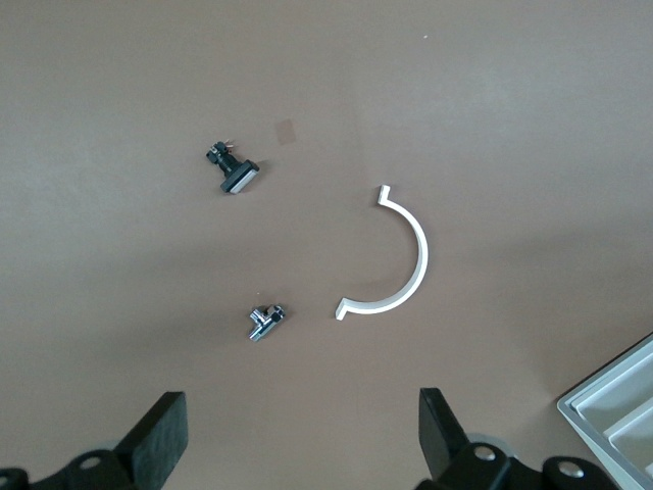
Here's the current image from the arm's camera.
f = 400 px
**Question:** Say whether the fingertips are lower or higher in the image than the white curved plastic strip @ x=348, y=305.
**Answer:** lower

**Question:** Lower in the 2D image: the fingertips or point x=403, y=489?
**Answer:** point x=403, y=489

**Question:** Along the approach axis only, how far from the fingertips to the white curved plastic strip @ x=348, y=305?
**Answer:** 37.7 cm

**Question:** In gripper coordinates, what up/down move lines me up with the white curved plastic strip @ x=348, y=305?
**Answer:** 4.8 cm down

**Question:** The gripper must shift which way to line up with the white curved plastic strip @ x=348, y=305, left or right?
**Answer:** right

